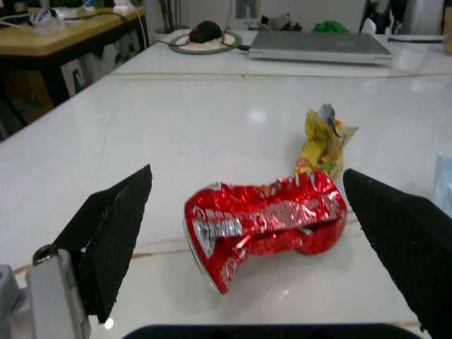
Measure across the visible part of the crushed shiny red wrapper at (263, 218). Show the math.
Physical size ≈ 12.8 cm
Edge pixels: (191, 250), (336, 188)
Size in the image = √((336 - 191)² + (250 - 188)²) = 158 px
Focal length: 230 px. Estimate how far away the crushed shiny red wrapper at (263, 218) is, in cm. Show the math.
Depth = focal length × physical size / size in the image = 230 × 12.8 / 158 = 18.6 cm
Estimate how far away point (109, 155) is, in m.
0.319
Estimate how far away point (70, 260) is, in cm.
6.7
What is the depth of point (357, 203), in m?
0.108
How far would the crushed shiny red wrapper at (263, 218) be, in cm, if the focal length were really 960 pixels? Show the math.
Depth = focal length × physical size / size in the image = 960 × 12.8 / 158 = 77.8 cm
